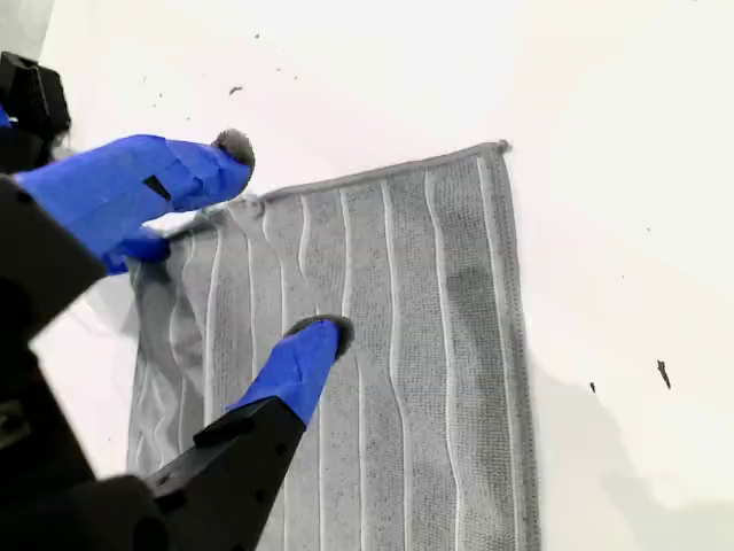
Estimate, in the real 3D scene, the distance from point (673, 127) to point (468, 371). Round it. 5 inches
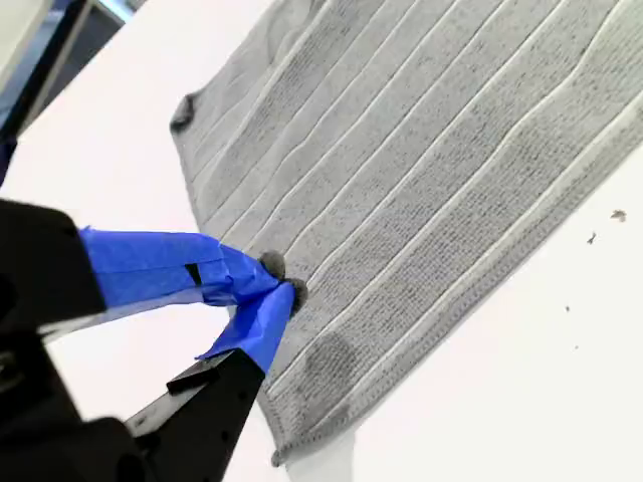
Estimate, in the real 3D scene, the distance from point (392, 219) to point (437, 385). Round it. 2 inches
